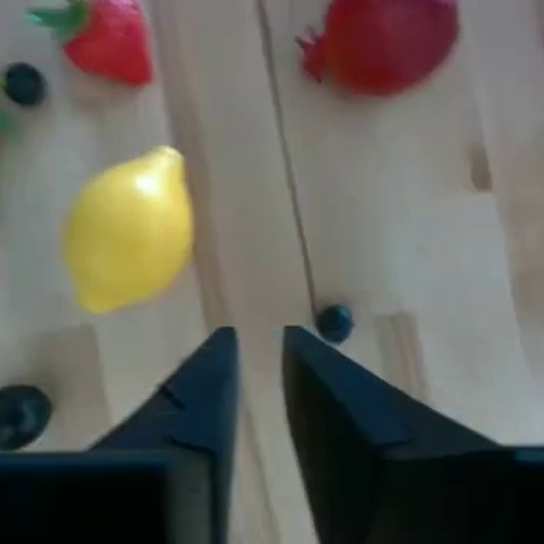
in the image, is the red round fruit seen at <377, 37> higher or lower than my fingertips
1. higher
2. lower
1. higher
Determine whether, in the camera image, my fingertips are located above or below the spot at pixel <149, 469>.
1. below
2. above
2. above
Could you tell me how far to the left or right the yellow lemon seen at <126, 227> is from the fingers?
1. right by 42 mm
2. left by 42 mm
2. left by 42 mm
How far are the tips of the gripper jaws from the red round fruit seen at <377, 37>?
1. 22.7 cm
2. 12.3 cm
2. 12.3 cm
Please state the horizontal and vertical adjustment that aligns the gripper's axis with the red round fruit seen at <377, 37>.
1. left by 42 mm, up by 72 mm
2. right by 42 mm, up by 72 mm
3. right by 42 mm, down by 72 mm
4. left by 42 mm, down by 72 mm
2. right by 42 mm, up by 72 mm
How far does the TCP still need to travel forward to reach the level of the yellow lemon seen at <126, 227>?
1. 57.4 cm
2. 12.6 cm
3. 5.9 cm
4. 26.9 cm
3. 5.9 cm
